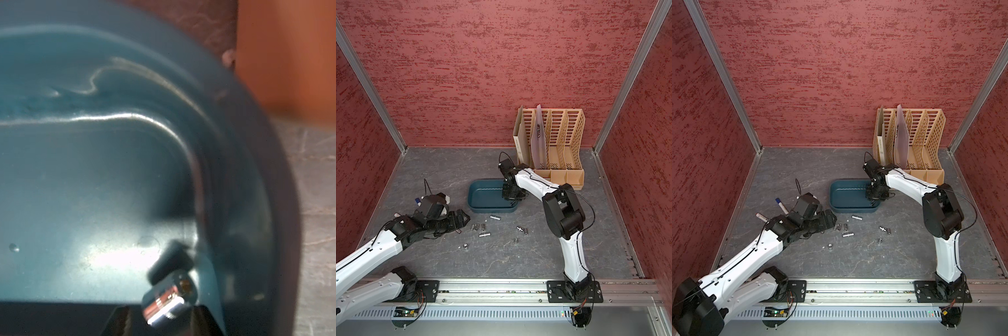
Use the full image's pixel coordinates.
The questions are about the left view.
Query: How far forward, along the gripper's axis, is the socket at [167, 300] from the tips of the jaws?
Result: Still 17 millimeters.
